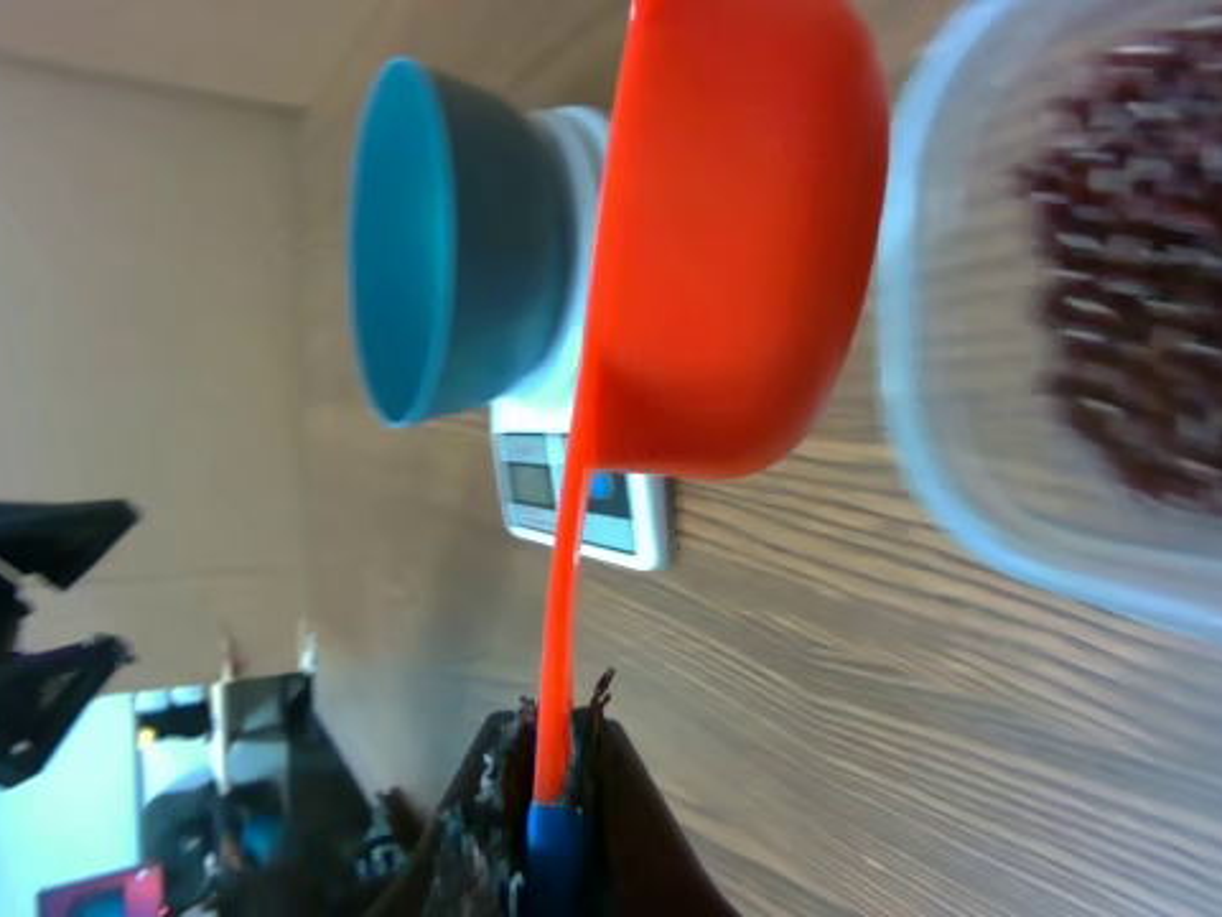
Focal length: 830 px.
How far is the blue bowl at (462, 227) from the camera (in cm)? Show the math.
True size ≈ 13.4 cm
Edges: (462, 82), (462, 408)
Apparent size = 408 - 82 = 326 px
Depth = focal length · true size / apparent size = 830 · 13.4 / 326 = 34.1 cm
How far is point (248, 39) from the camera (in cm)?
82.0
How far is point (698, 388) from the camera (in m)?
0.095
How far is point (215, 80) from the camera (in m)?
0.926
